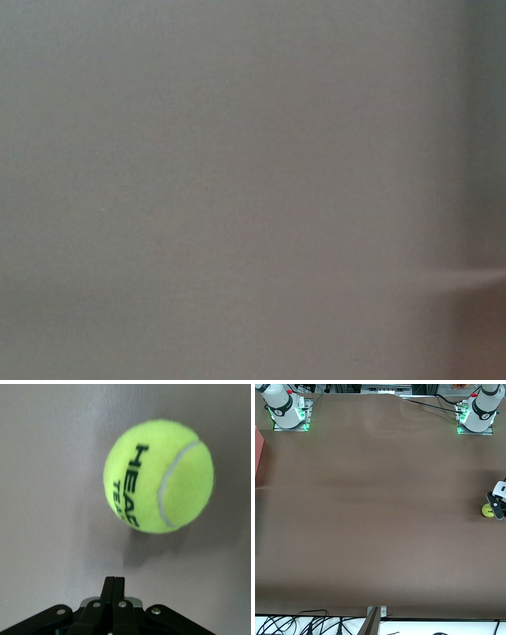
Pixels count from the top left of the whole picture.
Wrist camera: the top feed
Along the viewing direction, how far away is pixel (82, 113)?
53 centimetres.
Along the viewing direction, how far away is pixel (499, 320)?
53 centimetres.
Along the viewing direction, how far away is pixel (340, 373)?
56 centimetres.
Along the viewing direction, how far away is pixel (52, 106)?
54 centimetres.
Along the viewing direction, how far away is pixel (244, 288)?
55 centimetres.
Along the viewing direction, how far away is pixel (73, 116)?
54 centimetres.
